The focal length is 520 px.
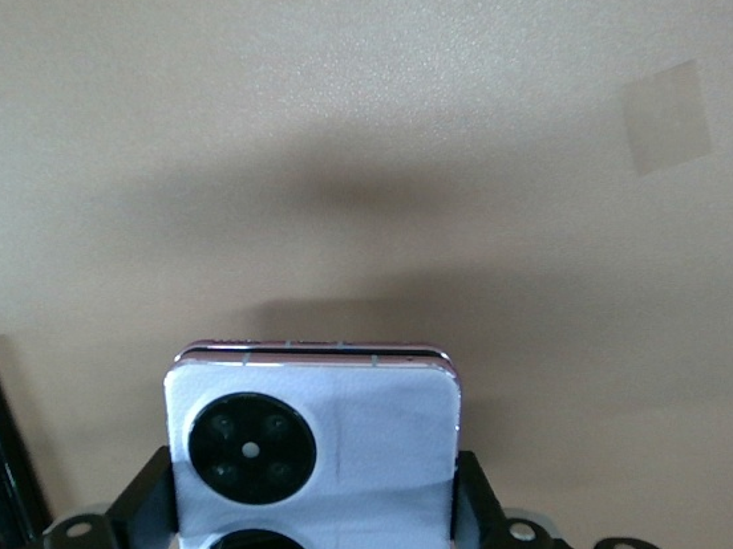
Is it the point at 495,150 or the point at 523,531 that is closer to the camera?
the point at 523,531

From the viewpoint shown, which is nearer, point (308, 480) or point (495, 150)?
point (308, 480)

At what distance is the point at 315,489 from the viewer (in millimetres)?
131

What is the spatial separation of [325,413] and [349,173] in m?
0.081

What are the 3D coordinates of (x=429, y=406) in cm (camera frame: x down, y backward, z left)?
(3.2, -12.7, -1.5)

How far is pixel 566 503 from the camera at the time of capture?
202mm

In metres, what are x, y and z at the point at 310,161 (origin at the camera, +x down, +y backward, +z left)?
(-0.038, -0.170, 0.019)

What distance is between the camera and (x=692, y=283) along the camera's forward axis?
17.7 centimetres

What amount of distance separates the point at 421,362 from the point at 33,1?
0.541 ft

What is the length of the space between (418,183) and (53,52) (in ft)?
0.417

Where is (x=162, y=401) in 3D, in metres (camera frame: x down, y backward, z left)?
(0.049, -0.197, 0.079)

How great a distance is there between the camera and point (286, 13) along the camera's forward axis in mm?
158

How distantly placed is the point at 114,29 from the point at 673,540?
27.6 cm

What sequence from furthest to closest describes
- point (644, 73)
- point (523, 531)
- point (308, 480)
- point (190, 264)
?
point (190, 264)
point (644, 73)
point (308, 480)
point (523, 531)

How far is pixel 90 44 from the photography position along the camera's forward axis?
16.2 centimetres

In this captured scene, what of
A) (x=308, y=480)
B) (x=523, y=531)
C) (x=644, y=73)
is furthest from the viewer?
(x=644, y=73)

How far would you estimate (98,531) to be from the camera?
0.107 m

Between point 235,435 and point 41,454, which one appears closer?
point 235,435

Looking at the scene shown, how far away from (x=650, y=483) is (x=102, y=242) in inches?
8.77

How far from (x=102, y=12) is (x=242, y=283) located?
0.321ft

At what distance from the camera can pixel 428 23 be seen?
15.8 cm

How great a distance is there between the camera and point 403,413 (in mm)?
127

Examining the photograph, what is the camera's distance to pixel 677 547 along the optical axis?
20.6 centimetres
